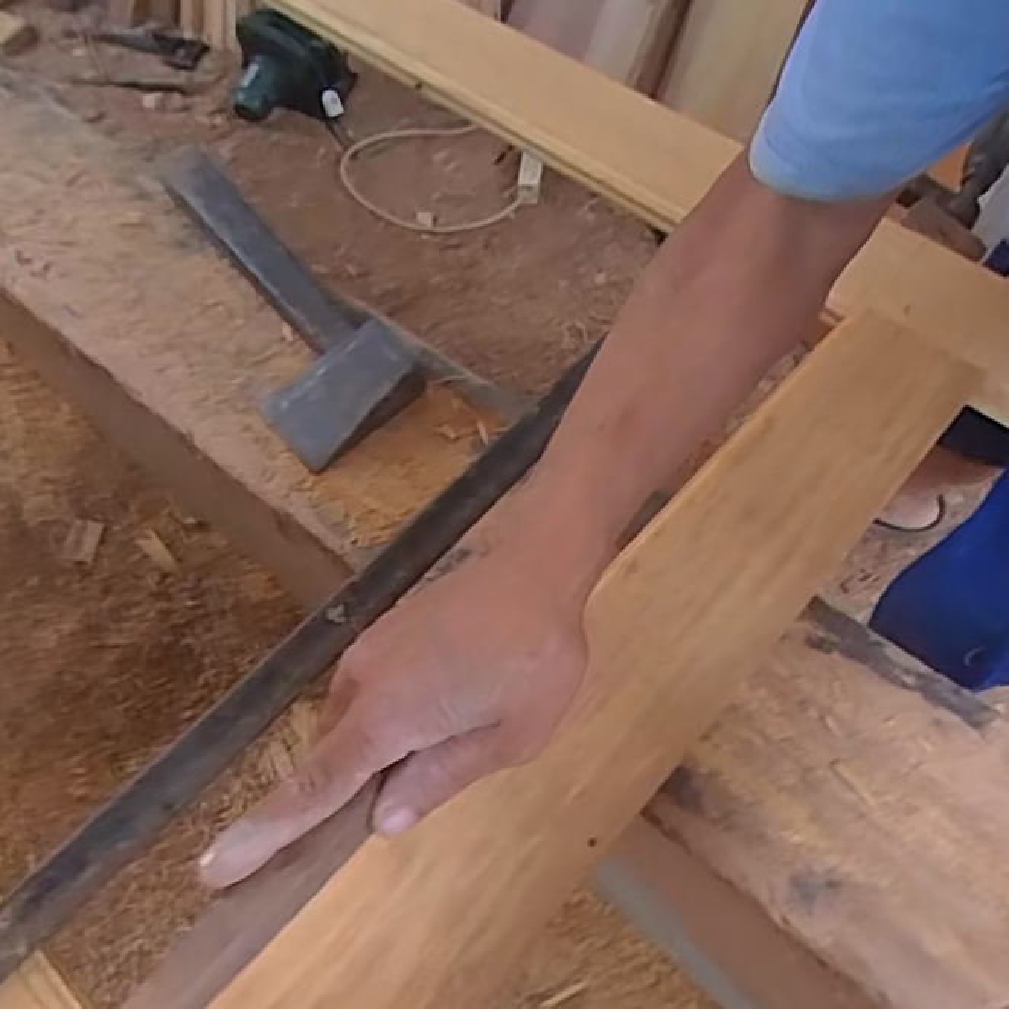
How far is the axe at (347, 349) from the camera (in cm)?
67.8
